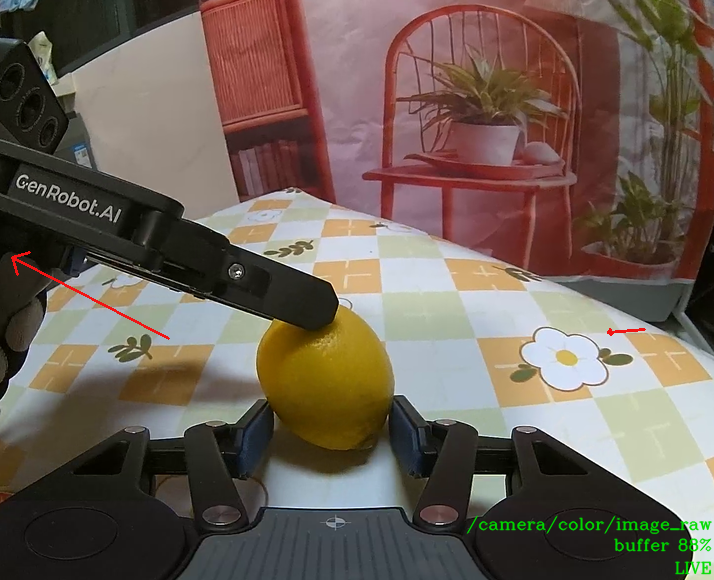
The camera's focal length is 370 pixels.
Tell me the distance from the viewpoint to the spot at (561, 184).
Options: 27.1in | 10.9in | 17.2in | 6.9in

27.1in

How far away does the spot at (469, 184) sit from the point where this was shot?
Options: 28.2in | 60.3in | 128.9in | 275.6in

28.2in

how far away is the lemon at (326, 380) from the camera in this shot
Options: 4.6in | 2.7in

4.6in

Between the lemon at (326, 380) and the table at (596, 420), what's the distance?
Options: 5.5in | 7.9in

5.5in

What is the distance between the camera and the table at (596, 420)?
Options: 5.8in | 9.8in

5.8in

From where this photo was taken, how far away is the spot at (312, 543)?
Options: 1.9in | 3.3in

1.9in

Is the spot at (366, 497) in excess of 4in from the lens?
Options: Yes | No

Yes

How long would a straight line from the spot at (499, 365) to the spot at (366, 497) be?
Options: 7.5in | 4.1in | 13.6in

4.1in

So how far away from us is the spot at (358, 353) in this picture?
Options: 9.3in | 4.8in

4.8in

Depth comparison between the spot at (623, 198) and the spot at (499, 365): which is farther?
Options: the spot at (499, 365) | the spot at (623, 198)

the spot at (623, 198)

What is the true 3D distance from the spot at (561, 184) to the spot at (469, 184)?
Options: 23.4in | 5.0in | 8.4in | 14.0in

8.4in

